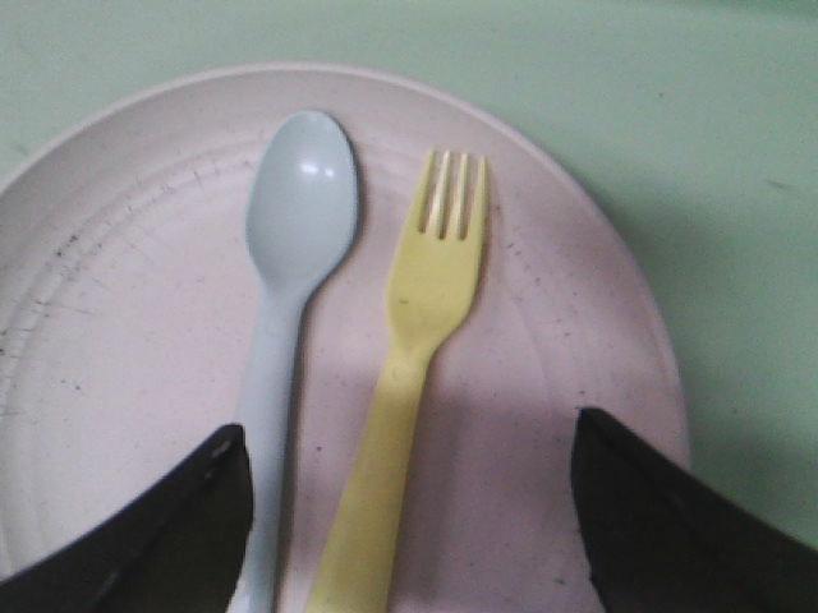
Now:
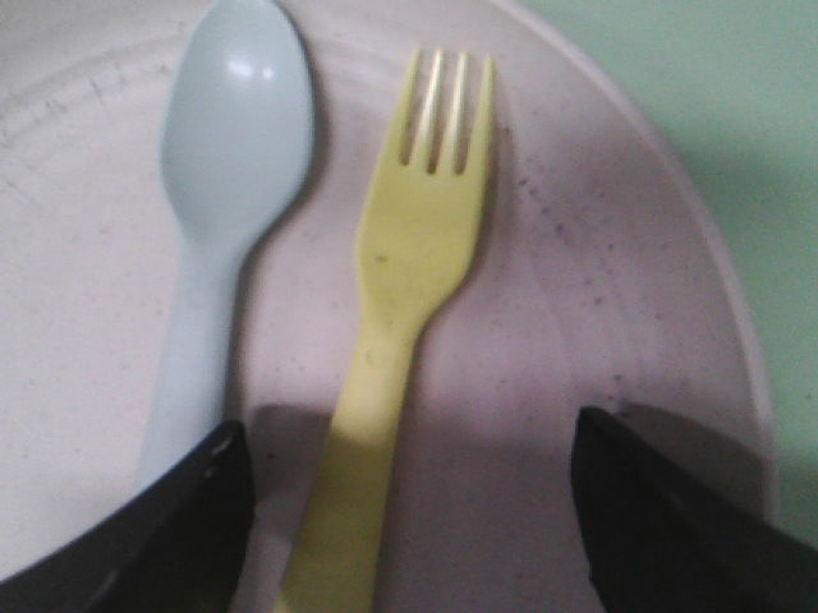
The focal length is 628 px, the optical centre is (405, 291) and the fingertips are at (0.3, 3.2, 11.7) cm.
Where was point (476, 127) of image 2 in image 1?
[474, 205]
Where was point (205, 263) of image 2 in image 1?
[278, 305]
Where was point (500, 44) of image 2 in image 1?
[490, 146]
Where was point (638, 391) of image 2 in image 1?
[597, 402]
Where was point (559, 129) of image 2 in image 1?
[534, 208]
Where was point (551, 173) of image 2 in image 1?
[530, 239]
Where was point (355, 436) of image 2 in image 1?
[382, 434]
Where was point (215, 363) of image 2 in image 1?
[283, 378]
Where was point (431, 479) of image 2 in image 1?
[439, 468]
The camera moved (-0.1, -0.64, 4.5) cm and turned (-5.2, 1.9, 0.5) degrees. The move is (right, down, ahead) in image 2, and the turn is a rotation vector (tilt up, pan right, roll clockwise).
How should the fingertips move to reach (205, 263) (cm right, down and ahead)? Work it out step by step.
Match in image 1: (278, 305)
Lens distortion: small
Corrected for the turn = (278, 305) rotated by (5.2, -1.9, -0.5) degrees = (256, 249)
Shift in x = 256 - 205 = 51 px
Pixels from centre = 256 - 405 = -149 px
Depth = (focal length * move right - pixels from centre * move ahead) / shift = (628 * (-0.1) - (-149) * 4.5) / 51 = (-62.8 - (-670.5)) / 51 = 607.7 / 51 = 11.9 cm
Right of the camera = (x - centre x) * depth / focal length = (205 - 405) * 11.9 / 628 = -3.8 cm
Down from the camera = (y - centre y) * depth / focal length = (263 - 291) * 11.9 / 628 = -0.5 cm
Offset = (right, down, depth) - fingertips = (-3.8, -0.5, 11.9) - (0.3, 3.2, 11.7) = (-4.1, -3.7, 0.2) cm
If I closed now, would that point be between the fingertips? no
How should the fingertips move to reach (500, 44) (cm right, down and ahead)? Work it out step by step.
Match in image 1: (490, 146)
Lens distortion: small
Corrected for the turn = (490, 146) rotated by (5.2, -1.9, -0.5) degrees = (469, 85)
Shift in y = 85 - 44 = 41 px
Pixels from centre = 85 - 291 = -206 px
Depth = (focal length * move down - pixels from centre * move ahead) / shift = (628 * (-0.64) - (-206) * 4.5) / 41 = (-401.92 - (-927)) / 41 = 525.08 / 41 = 12.8 cm
Right of the camera = (x - centre x) * depth / focal length = (500 - 405) * 12.8 / 628 = 1.9 cm
Down from the camera = (y - centre y) * depth / focal length = (44 - 291) * 12.8 / 628 = -5.0 cm
Offset = (right, down, depth) - fingertips = (1.9, -5.0, 12.8) - (0.3, 3.2, 11.7) = (1.6, -8.2, 1.1) cm
If I closed now, would that point be between the fingertips? no
